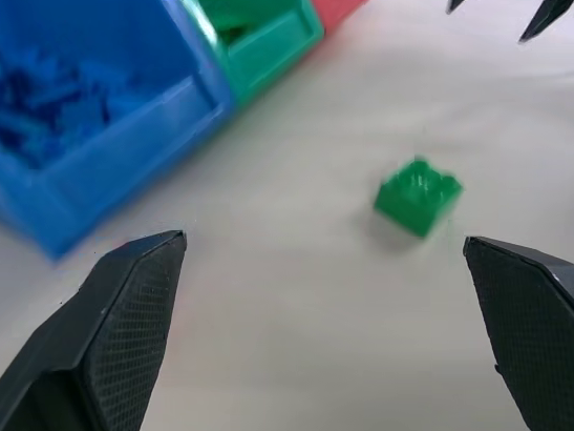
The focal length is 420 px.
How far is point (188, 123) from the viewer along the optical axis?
192mm

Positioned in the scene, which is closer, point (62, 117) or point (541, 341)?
point (541, 341)

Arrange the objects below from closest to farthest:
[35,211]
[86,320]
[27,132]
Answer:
[86,320], [35,211], [27,132]

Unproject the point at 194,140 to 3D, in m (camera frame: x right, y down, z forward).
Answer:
(-0.043, -0.035, 0.193)

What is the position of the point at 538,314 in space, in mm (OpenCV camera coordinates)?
(44, 17, 71)

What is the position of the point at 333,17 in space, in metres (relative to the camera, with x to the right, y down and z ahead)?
(0.034, -0.145, 0.303)

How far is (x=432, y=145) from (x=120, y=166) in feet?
0.604

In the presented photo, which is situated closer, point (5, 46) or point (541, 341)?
point (541, 341)

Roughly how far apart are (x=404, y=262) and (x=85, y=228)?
13.6cm

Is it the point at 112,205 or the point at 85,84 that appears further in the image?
the point at 85,84

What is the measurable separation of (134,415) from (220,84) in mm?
168

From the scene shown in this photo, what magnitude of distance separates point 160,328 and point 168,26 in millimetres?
160

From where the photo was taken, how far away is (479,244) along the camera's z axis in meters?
0.097

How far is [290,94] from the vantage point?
0.930 feet

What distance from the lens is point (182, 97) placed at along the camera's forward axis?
19.1 cm

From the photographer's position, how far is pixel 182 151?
18.8 centimetres

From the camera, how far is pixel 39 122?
0.213 meters

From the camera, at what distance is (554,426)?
66mm

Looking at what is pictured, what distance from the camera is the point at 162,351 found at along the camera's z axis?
3.35 inches

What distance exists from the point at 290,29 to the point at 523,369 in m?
0.242

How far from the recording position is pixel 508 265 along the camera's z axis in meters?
0.082

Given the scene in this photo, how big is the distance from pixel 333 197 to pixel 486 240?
127 millimetres

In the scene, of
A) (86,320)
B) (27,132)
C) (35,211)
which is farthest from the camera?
(27,132)
